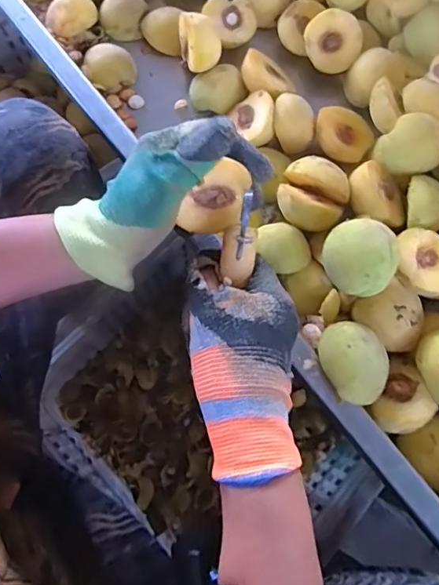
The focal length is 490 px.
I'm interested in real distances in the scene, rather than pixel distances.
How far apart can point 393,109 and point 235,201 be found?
7.98 inches

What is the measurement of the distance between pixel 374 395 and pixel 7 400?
28.3 centimetres

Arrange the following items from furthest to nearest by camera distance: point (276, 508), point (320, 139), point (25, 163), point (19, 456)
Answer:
point (320, 139)
point (19, 456)
point (25, 163)
point (276, 508)

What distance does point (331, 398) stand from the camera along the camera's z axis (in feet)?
1.303

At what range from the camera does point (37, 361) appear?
41.1 cm

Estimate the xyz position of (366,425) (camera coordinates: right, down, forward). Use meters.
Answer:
(0.111, 0.096, 0.400)

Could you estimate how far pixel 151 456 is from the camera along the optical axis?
0.722m

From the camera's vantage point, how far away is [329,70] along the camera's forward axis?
1.638 ft

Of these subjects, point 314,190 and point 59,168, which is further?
point 314,190

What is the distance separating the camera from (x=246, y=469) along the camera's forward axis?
288mm

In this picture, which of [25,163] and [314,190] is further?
[314,190]

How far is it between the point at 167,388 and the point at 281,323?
0.430 metres

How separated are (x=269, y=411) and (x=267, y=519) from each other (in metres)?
0.052

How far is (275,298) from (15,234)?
176mm

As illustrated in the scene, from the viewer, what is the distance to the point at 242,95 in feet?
1.586

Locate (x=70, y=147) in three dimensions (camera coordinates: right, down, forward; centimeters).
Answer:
(-12.2, -11.9, 38.6)

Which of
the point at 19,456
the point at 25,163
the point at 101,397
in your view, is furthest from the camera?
the point at 101,397

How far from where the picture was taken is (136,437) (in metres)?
0.720

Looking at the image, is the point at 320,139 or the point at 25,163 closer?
the point at 25,163

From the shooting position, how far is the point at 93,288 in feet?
1.786

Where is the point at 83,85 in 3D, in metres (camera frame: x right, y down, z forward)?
(-0.129, -0.197, 0.438)

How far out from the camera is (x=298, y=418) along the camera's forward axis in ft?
2.346

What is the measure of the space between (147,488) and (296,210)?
0.459m
